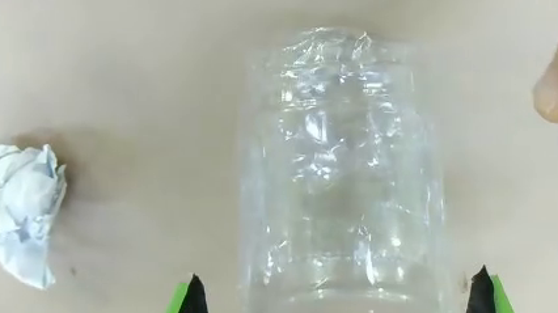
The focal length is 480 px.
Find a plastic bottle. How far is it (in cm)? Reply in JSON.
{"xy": [345, 237], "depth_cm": 19.6}
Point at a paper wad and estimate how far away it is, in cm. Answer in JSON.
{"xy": [12, 211], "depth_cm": 16.2}
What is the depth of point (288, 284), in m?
0.20
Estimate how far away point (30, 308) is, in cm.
22.7
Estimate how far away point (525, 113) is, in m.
0.18
